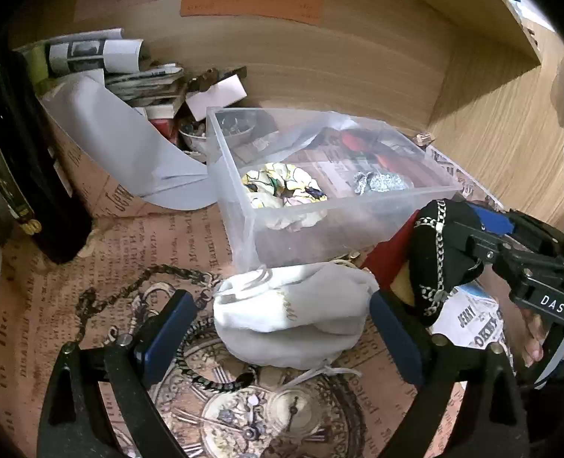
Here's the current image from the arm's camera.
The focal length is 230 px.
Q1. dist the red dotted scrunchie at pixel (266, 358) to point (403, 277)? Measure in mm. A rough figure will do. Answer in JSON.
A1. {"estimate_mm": null}

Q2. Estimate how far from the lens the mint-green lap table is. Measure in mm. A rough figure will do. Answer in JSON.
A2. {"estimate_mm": null}

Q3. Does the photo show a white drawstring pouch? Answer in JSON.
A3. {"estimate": true}

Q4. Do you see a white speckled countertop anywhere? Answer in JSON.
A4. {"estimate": false}

